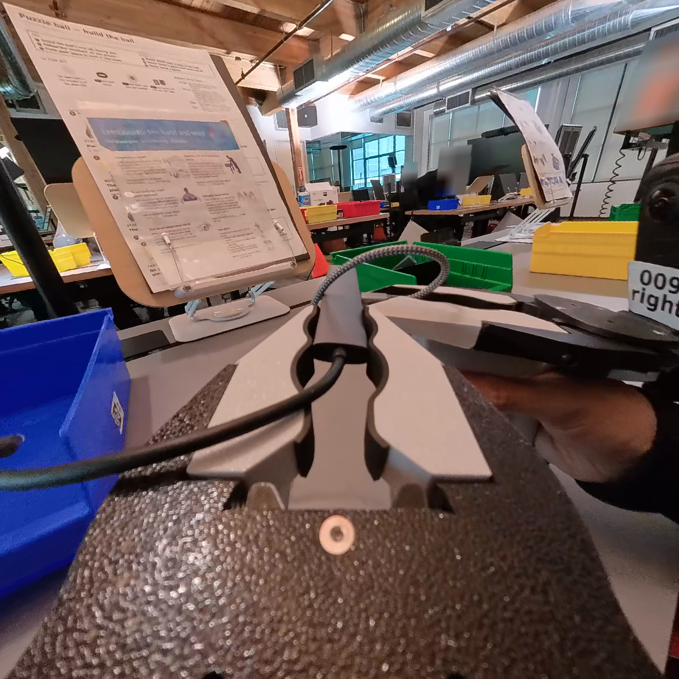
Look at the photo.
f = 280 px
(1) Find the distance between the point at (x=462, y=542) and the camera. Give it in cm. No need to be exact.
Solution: About 5 cm.
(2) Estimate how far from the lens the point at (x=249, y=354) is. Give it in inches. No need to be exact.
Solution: About 4 in.
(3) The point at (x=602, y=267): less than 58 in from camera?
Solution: Yes.
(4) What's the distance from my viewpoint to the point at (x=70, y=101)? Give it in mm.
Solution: About 403 mm.
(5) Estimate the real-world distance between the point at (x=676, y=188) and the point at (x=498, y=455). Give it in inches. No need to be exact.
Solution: About 7 in.
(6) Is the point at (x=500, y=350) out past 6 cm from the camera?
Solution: Yes.
